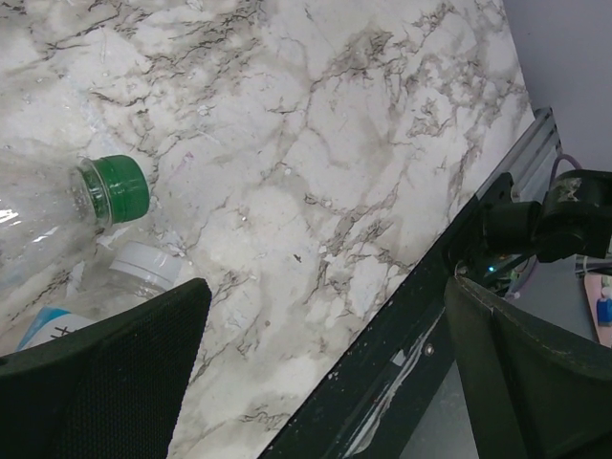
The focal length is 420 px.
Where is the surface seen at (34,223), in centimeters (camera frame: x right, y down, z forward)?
(-12.9, -0.3, 21.1)

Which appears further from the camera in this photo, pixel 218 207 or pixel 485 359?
pixel 218 207

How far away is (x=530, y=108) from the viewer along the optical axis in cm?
62.1

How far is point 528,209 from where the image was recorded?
17.43 inches

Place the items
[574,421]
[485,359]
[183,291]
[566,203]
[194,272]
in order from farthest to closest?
1. [566,203]
2. [194,272]
3. [183,291]
4. [485,359]
5. [574,421]

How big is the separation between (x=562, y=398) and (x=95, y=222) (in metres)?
0.20

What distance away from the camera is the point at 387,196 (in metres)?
0.39

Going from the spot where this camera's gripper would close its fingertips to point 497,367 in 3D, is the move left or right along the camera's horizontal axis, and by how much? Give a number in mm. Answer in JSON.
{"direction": "right", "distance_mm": 40}

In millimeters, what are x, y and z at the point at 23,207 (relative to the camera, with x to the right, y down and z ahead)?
(-134, -11, 210)

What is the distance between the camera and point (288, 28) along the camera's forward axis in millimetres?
321

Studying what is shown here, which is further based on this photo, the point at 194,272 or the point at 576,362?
the point at 194,272

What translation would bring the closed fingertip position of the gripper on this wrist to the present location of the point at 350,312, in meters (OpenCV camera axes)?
(0.031, 0.050, 0.200)

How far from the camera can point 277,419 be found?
0.30 m

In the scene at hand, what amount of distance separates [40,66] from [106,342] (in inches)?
7.47

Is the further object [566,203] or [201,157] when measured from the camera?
[566,203]

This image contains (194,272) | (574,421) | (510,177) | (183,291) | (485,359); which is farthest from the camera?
(510,177)

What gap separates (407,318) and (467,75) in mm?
313

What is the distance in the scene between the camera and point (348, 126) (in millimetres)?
358

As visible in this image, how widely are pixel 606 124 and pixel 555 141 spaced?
78mm

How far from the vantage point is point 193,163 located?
10.56 inches

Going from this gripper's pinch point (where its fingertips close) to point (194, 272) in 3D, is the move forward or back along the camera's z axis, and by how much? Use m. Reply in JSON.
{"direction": "forward", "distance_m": 0.116}

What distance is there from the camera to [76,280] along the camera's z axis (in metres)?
0.22

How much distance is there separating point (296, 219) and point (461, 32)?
352mm

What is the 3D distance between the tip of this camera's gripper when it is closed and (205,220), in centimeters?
14.4

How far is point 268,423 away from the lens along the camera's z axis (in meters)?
0.29

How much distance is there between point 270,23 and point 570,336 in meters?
0.30

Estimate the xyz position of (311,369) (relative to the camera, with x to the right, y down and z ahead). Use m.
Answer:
(0.005, 0.108, 0.319)
